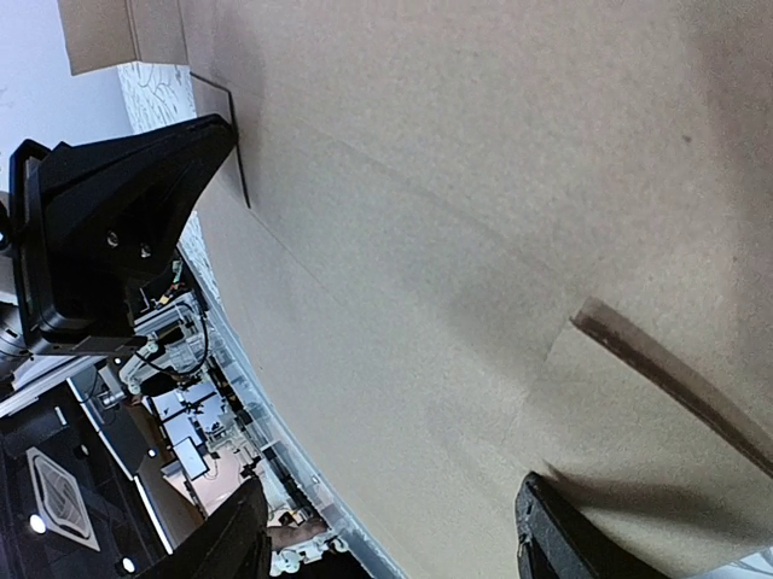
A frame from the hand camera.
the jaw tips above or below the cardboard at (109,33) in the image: below
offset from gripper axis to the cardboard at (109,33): 171 millimeters left, 154 millimeters up
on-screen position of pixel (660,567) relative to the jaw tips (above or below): below
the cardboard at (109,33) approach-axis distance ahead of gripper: 165 millimeters
